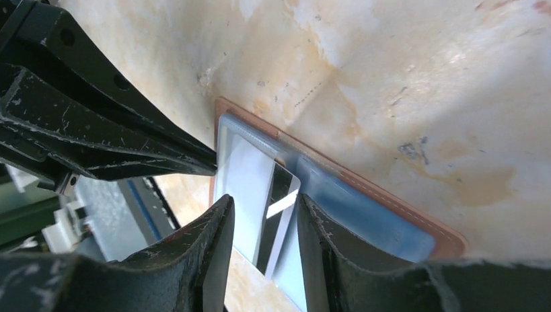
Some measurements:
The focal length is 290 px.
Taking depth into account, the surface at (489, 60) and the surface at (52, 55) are 16.7 cm apart.
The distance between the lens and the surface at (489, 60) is 8.9 cm.
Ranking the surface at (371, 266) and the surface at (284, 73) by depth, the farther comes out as the surface at (284, 73).
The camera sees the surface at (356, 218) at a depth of 14.3 cm.
